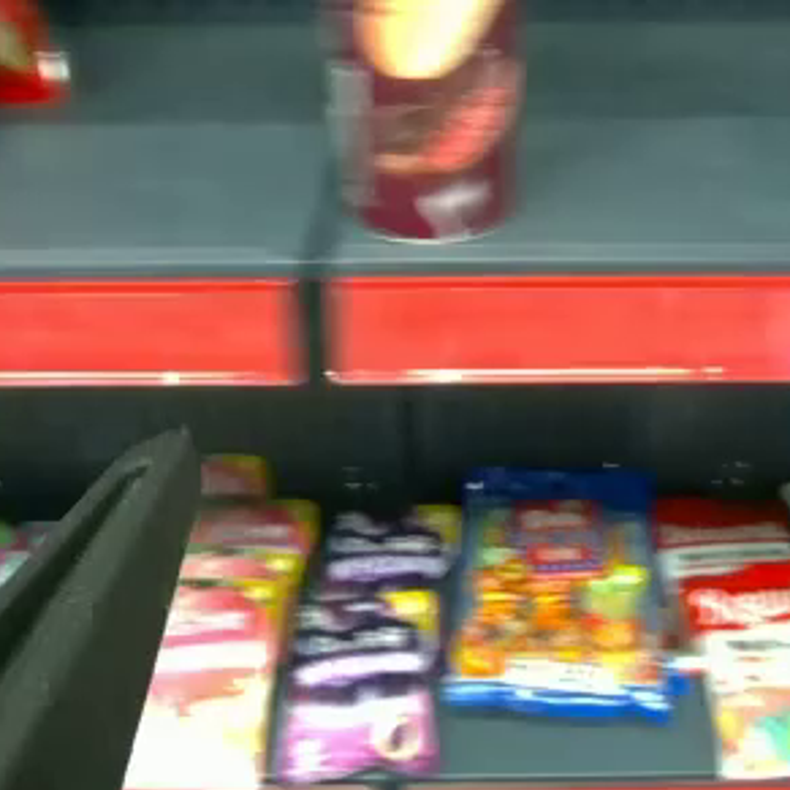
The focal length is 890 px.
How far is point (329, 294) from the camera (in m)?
0.336
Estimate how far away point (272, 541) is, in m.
0.755
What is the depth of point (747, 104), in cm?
44.8
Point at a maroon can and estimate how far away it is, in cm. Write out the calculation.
Location: (419, 109)
Edges: (337, 120), (517, 120)
Apparent span = 517 − 337 = 180 px
Actual span ≈ 6.6 cm
Depth = focal length × actual span ÷ apparent span = 890 × 6.6 ÷ 180 = 32.6 cm
